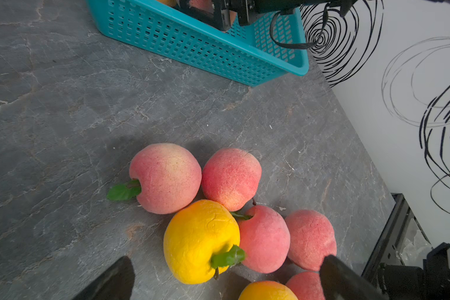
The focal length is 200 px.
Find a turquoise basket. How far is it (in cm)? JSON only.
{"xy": [238, 54], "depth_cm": 28.7}
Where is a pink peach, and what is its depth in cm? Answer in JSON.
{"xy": [264, 232], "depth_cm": 22.7}
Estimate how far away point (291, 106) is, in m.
0.463
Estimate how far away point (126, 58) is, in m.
0.286
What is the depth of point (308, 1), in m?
0.227
